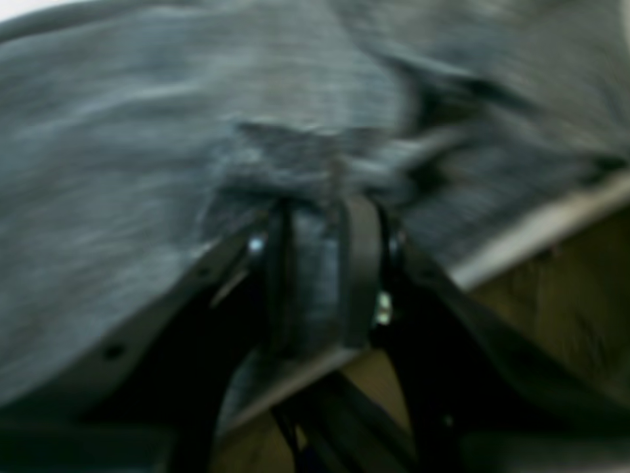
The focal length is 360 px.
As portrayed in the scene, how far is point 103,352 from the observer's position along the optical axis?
6.3 centimetres

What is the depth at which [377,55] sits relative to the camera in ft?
0.527

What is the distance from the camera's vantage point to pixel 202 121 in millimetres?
140

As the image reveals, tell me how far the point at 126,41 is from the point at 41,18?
0.098ft

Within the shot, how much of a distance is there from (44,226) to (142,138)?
0.047 meters

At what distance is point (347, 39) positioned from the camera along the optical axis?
0.158 metres

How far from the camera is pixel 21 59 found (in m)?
0.134

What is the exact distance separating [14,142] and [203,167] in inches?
2.58

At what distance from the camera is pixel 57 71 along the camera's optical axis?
136 millimetres

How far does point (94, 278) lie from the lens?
0.130 m

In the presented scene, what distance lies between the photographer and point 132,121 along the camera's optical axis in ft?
0.442

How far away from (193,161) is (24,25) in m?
0.081

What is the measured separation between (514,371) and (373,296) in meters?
0.040

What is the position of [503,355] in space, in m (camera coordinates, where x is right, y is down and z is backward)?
(0.033, 0.021, -0.061)

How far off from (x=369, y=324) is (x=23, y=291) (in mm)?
120

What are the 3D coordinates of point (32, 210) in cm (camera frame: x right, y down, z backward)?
(-10.1, -0.9, -12.7)

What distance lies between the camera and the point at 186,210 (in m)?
0.137

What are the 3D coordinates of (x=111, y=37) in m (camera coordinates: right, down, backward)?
(-0.081, -0.079, -0.143)
